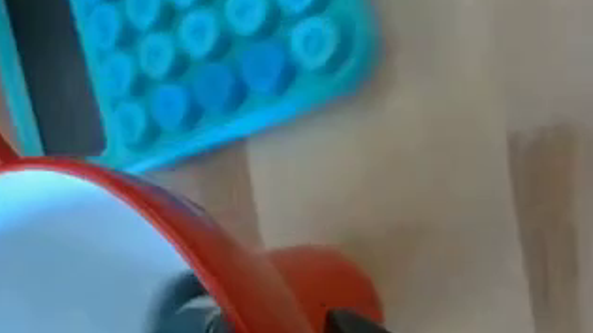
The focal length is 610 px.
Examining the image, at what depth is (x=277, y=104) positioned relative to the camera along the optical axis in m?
0.217

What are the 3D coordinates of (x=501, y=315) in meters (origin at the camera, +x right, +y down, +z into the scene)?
(0.069, 0.051, 0.214)

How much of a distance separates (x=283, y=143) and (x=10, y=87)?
11.9 cm

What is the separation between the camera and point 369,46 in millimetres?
208

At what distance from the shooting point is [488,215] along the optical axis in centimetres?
21.6

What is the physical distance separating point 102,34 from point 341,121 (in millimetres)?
97

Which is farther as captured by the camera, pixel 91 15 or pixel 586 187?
pixel 91 15

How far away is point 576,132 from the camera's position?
208 millimetres

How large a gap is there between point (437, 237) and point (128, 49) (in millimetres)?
133

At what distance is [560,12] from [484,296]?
0.094 m

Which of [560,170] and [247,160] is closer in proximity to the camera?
[560,170]

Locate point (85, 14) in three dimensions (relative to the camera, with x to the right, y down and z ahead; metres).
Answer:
(-0.083, -0.060, 0.237)

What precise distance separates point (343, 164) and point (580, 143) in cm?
7.6

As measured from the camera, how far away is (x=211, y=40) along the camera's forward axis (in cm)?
21.4

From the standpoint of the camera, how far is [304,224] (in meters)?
0.238

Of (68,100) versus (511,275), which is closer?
(511,275)

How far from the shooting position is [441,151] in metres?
0.221

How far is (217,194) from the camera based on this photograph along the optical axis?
0.823ft

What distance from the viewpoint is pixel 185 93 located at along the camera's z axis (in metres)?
0.221

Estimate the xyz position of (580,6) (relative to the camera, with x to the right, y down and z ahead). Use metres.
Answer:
(0.086, -0.049, 0.208)
